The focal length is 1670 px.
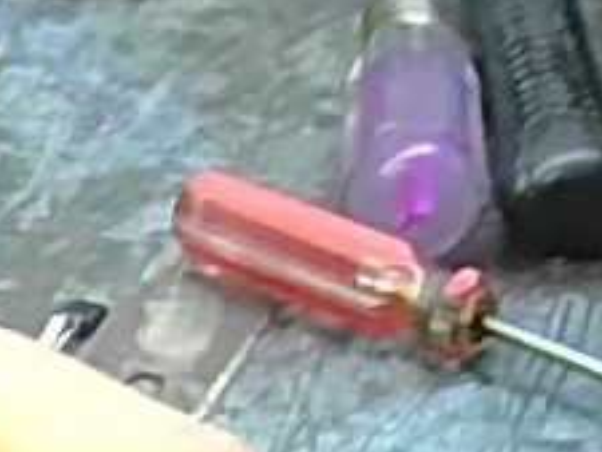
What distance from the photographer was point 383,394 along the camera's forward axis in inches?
9.62

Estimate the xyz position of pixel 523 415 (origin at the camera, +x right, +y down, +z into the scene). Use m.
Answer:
(0.032, 0.027, 0.238)

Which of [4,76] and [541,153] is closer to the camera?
[541,153]

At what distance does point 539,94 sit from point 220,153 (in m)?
0.063

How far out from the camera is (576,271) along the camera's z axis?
27.1 cm

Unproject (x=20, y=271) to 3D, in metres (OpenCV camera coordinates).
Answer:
(-0.047, 0.008, 0.279)

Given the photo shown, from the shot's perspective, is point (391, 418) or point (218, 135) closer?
point (391, 418)

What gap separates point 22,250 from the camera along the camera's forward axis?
0.285m

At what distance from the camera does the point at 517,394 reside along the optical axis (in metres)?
0.243

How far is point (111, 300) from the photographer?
0.884 feet

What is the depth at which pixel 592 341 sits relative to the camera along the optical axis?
0.836 feet

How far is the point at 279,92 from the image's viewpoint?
0.334m

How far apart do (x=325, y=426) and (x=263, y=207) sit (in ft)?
0.144

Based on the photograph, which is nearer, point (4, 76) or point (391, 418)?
point (391, 418)

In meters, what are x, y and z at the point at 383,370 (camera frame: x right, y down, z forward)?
(0.012, 0.022, 0.250)

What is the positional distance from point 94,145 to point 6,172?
0.018 metres

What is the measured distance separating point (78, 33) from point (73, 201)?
7.2cm

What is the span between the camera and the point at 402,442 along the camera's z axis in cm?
23.4

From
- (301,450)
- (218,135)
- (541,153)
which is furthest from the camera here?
(218,135)

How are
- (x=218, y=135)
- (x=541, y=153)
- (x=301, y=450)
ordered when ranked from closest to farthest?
(x=301, y=450) → (x=541, y=153) → (x=218, y=135)

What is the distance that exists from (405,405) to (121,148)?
3.85 inches

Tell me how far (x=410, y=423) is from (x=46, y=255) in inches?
3.08

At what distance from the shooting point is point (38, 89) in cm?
34.0
